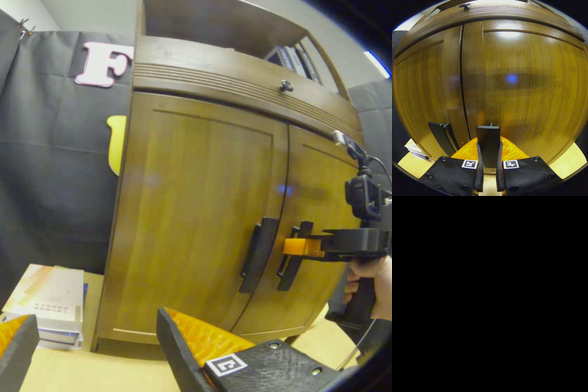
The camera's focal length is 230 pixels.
As the crow flies, the cabinet at (229, 86) to the spot at pixel (31, 219) is 26.2 cm.
Looking at the spot at pixel (243, 315) and the spot at pixel (61, 216), the one further back is the spot at pixel (61, 216).
In this photo, of the cabinet at (229, 86) and the spot at pixel (16, 81), the more distant one is the spot at pixel (16, 81).
Checking the spot at pixel (188, 291) against the spot at pixel (31, 219), the farther from the camera turns out to be the spot at pixel (31, 219).
From where the picture was taken, the spot at pixel (262, 120) is about 11.9 cm away.
From the lens, the spot at pixel (182, 280) is about 11.4 cm away.
